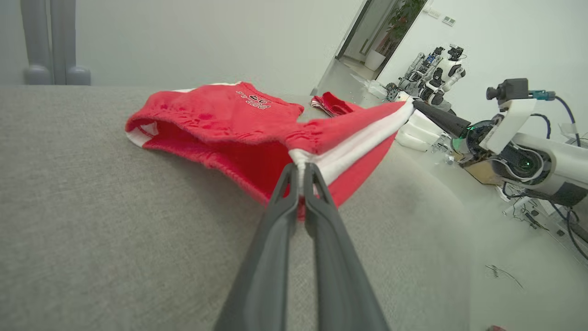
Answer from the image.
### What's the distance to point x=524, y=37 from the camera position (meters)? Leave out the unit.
2.625

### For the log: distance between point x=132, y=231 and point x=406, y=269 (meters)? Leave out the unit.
0.259

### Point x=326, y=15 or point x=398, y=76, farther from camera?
point x=398, y=76

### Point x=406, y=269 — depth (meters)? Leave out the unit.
0.240

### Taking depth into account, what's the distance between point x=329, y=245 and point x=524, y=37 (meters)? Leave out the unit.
4.164

